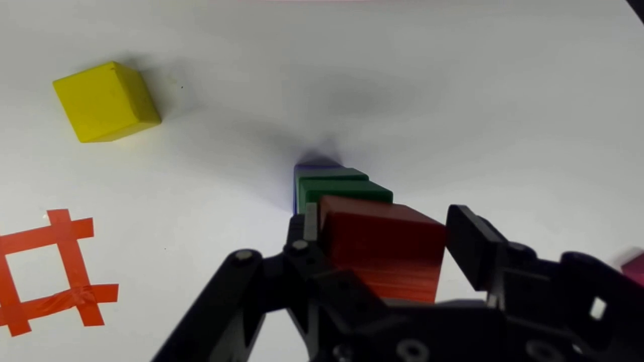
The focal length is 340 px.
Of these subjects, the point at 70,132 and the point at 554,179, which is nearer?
the point at 70,132

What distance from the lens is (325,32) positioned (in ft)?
1.060

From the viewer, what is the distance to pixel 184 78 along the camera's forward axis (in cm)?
31.5

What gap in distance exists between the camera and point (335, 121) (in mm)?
335

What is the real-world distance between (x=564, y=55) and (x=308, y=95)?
26.4cm

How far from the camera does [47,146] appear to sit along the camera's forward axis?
0.310 meters

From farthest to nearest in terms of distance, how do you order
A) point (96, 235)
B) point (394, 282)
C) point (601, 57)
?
point (601, 57)
point (96, 235)
point (394, 282)

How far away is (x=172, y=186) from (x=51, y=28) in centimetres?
16.9

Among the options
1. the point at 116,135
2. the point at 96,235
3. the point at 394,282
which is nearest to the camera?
the point at 394,282

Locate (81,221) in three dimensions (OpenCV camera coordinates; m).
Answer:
(-0.220, 0.038, 0.321)

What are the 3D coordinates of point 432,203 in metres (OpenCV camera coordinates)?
(0.120, 0.024, 0.356)

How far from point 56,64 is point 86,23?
1.77 inches

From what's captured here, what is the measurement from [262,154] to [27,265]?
0.241 metres

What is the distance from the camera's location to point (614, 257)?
0.387 meters

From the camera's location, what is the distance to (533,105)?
1.159ft

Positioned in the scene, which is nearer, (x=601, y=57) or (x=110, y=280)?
(x=110, y=280)

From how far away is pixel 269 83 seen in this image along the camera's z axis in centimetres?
32.4

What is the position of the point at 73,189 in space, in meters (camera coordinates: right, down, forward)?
(-0.224, 0.009, 0.317)

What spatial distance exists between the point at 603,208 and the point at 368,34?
0.318 metres

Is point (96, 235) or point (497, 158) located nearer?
point (96, 235)

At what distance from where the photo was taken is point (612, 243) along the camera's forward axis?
384 mm

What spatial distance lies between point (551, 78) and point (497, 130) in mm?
76

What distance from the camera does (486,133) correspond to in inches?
13.86
